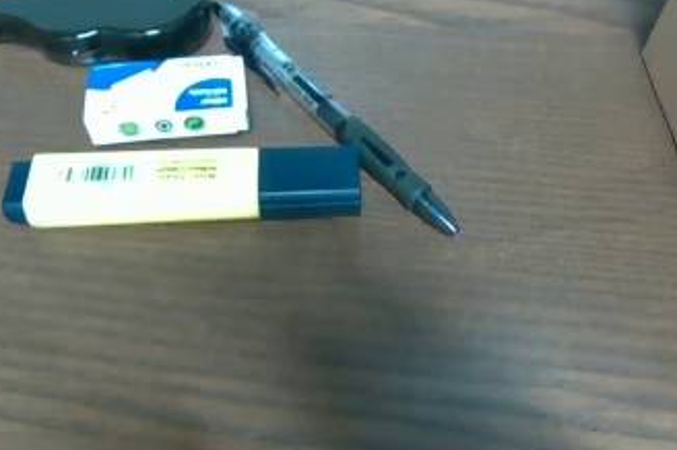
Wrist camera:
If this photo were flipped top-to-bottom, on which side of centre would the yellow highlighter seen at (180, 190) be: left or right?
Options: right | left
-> left
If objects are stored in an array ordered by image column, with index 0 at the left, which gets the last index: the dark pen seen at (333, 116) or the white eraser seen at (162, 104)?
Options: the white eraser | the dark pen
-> the dark pen
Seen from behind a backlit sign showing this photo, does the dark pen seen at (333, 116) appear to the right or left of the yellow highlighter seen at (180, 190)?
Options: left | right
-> left
